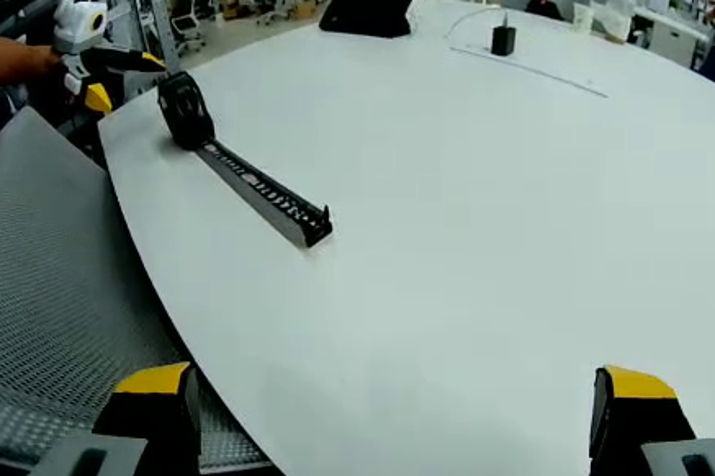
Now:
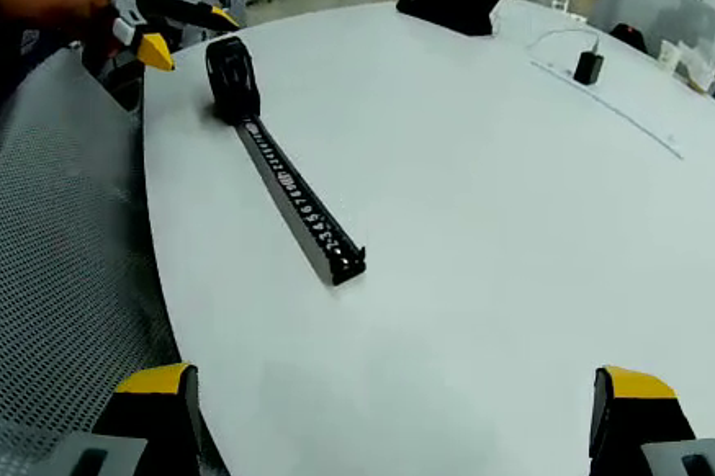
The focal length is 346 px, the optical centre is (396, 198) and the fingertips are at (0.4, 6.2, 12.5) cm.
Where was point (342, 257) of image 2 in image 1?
[310, 221]
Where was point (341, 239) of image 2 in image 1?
[306, 209]
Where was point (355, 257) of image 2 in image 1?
[321, 218]
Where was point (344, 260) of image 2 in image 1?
[312, 223]
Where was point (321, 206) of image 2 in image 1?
[284, 189]
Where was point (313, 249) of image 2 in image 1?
[284, 223]
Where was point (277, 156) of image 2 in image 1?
[237, 163]
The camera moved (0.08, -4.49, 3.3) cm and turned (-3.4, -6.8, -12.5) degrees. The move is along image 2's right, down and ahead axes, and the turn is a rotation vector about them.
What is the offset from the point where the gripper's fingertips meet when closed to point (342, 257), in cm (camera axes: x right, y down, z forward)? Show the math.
Same point in image 1: (310, 221)
Lens distortion: small
Corrected for the turn = (310, 221) rotated by (3.4, 6.8, 12.5) degrees = (352, 186)
Shift in y = 186 - 257 = -71 px
Pixels from centre = 186 - 198 = -12 px
Depth = (focal length * move down - pixels from centre * move ahead) / shift = (346 * (-4.49) - (-12) * 3.3) / (-71) = (-1553.54 - (-39.6)) / (-71) = -1513.94 / (-71) = 21.3 cm
Right of the camera = (x - centre x) * depth / focal length = (342 - 396) * 21.3 / 346 = -3.3 cm
Down from the camera = (y - centre y) * depth / focal length = (257 - 198) * 21.3 / 346 = 3.6 cm
Offset = (right, down, depth) - fingertips = (-3.3, 3.6, 21.3) - (0.4, 6.2, 12.5) = (-3.7, -2.6, 8.8) cm
If I closed now, would that point be between the fingertips? no
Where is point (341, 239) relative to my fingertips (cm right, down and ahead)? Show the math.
Same point in image 1: (306, 209)
Lens distortion: small
Corrected for the turn = (306, 209) rotated by (3.4, 6.8, 12.5) degrees = (350, 174)
Shift in y = 174 - 239 = -65 px
Pixels from centre = 174 - 198 = -24 px
Depth = (focal length * move down - pixels from centre * move ahead) / shift = (346 * (-4.49) - (-24) * 3.3) / (-65) = (-1553.54 - (-79.2)) / (-65) = -1474.34 / (-65) = 22.7 cm
Right of the camera = (x - centre x) * depth / focal length = (341 - 396) * 22.7 / 346 = -3.6 cm
Down from the camera = (y - centre y) * depth / focal length = (239 - 198) * 22.7 / 346 = 2.7 cm
Offset = (right, down, depth) - fingertips = (-3.6, 2.7, 22.7) - (0.4, 6.2, 12.5) = (-4.0, -3.5, 10.2) cm
If I closed now, would that point be between the fingertips? no
